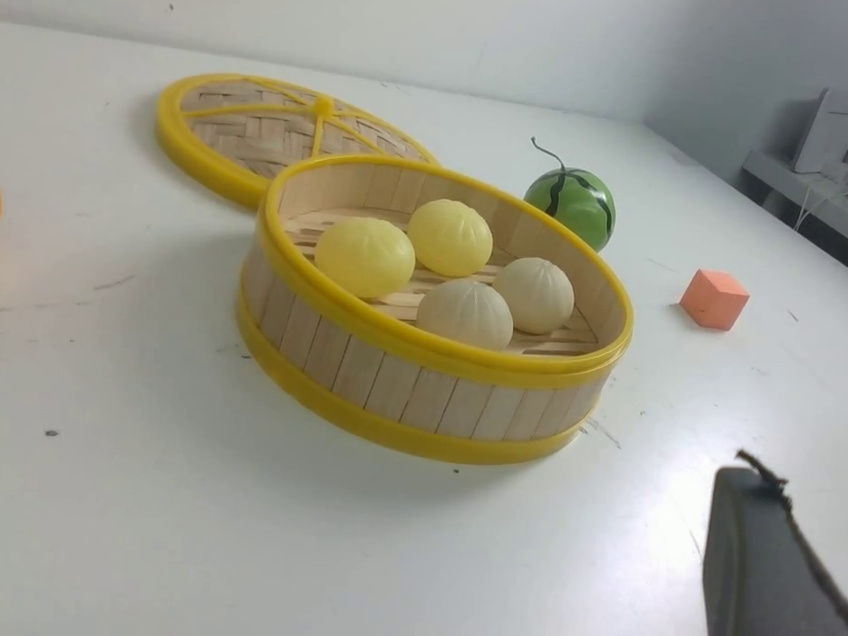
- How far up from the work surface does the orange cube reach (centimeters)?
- 3.7 cm.
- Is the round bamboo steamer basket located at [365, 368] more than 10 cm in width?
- Yep.
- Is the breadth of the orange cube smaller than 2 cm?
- Nope.
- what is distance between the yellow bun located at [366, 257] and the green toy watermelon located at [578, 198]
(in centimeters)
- 22.9 cm.
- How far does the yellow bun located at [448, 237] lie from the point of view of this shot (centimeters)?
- 50.2 cm.
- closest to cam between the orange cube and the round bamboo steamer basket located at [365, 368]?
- The round bamboo steamer basket.
